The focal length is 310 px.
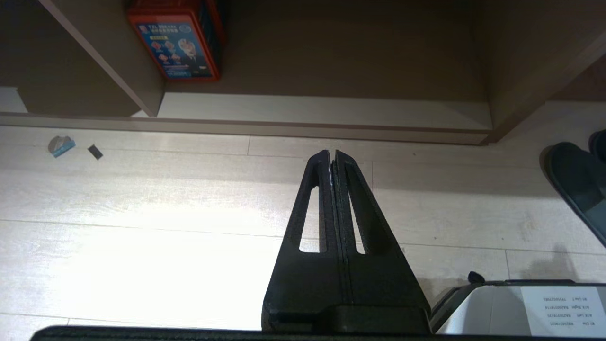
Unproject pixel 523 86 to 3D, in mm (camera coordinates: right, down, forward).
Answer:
(419, -166, 590)

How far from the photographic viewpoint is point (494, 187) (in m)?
0.72

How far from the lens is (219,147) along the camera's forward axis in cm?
77.3

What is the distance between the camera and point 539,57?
54.8 cm

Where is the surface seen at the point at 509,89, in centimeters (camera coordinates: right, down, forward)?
(42.0, -17.2, 63.4)

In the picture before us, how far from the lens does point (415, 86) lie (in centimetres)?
72.8

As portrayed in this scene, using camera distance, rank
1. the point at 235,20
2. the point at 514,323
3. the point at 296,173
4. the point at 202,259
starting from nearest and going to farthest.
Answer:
the point at 514,323
the point at 202,259
the point at 296,173
the point at 235,20

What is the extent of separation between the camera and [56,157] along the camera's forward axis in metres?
0.78

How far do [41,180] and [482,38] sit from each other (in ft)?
3.72

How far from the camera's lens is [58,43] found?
80.4 centimetres

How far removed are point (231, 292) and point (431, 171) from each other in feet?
1.75

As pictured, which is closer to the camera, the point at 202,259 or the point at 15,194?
the point at 202,259

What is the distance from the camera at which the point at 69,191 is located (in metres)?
0.75

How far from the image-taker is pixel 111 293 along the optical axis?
0.66 meters

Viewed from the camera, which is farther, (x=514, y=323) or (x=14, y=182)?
(x=14, y=182)

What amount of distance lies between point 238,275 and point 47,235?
0.46 meters

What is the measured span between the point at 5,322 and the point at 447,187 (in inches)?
39.58

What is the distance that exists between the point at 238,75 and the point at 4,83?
1.954ft

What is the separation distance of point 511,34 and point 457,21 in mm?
188

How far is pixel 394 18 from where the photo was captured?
0.79 m

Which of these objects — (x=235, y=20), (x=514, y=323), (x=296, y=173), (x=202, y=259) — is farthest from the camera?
(x=235, y=20)

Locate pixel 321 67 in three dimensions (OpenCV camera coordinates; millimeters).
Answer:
(39, -256, 754)

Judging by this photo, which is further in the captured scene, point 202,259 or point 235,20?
point 235,20
